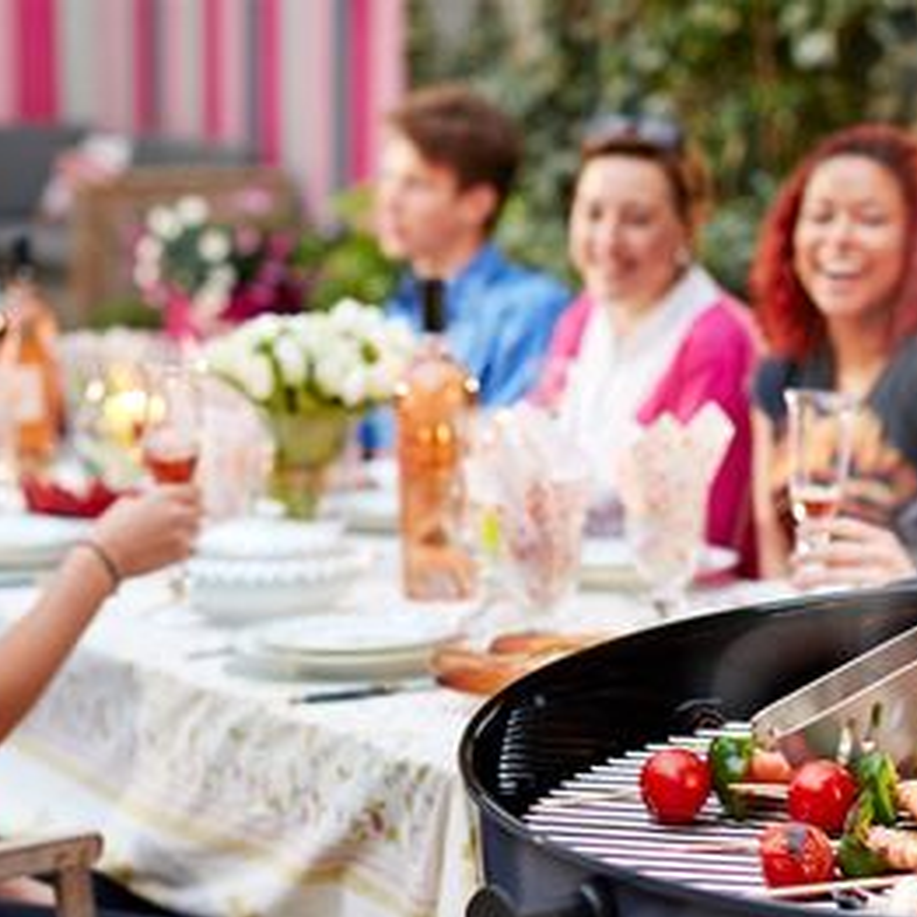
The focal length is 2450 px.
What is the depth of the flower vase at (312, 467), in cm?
332.6
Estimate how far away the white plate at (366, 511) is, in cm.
355.1
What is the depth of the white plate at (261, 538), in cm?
293.0
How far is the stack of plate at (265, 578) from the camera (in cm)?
286.9
